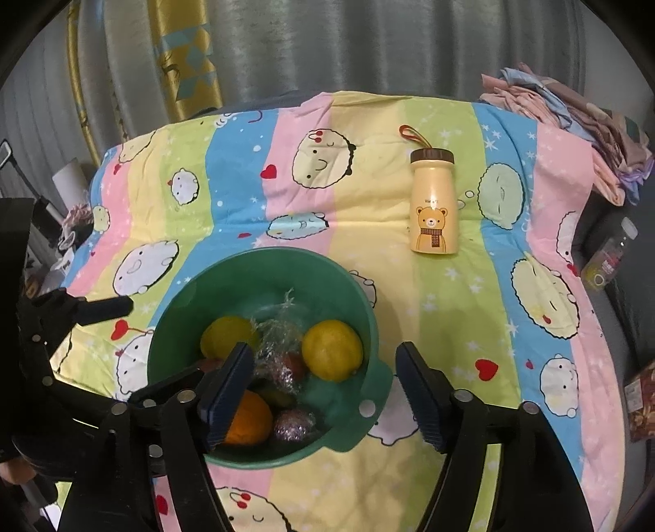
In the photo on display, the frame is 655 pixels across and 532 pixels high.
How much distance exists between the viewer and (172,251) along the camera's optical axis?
40.3cm

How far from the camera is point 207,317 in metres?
0.260

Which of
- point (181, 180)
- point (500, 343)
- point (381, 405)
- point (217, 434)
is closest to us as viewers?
point (217, 434)

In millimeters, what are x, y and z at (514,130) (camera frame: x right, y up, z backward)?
(312, 246, -273)

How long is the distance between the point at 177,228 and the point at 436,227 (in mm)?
477

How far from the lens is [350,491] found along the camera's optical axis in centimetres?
15.6

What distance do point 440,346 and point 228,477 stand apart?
0.820 feet

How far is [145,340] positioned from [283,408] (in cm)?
22.6

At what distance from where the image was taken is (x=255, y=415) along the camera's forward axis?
0.173m

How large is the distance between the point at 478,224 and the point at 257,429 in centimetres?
41.0

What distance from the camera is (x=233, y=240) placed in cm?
40.6

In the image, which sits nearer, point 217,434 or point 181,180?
point 217,434

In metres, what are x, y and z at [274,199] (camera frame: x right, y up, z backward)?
(-0.082, 0.130, -0.390)

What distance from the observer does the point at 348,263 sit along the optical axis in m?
0.338

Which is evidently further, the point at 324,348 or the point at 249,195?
the point at 249,195

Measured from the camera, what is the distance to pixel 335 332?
213mm

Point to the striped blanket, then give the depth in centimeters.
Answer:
[450, 327], 25.4 centimeters

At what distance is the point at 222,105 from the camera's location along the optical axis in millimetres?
671
